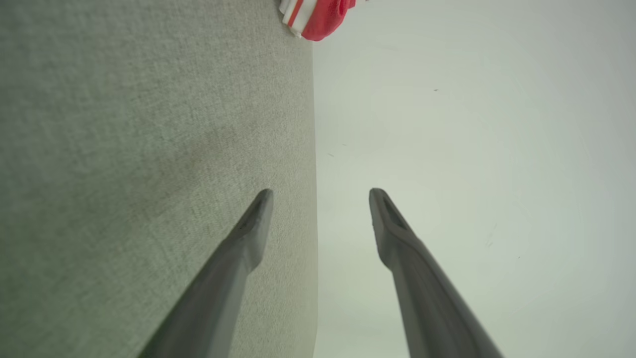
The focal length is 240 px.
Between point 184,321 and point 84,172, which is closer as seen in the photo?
point 184,321

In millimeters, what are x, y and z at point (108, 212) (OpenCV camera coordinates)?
(-74, 14, 84)

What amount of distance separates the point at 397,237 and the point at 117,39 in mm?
116

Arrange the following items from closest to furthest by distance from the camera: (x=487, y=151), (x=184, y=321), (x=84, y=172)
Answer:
1. (x=184, y=321)
2. (x=84, y=172)
3. (x=487, y=151)

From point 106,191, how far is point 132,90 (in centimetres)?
3.8

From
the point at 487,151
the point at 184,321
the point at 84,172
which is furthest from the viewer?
the point at 487,151

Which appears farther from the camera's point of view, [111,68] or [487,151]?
[487,151]

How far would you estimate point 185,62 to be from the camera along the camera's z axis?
11.2cm

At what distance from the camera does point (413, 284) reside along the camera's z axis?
0.065m

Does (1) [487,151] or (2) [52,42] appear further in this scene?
(1) [487,151]

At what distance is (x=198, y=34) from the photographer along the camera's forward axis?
0.381ft

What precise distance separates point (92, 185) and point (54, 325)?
4.6cm

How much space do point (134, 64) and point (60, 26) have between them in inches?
0.99

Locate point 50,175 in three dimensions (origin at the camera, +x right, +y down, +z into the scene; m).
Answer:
(-0.077, 0.001, 0.066)

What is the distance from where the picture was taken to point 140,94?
0.091 m

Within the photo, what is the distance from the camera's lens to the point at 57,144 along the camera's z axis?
67 millimetres

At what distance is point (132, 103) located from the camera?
89mm

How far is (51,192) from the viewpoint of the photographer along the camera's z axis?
6.7 cm

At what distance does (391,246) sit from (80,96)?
0.355 feet

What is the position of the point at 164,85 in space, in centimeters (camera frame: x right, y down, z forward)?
(-6.5, -3.7, 10.2)

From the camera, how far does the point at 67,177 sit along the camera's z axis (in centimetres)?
7.0

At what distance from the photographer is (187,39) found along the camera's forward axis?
11.0cm
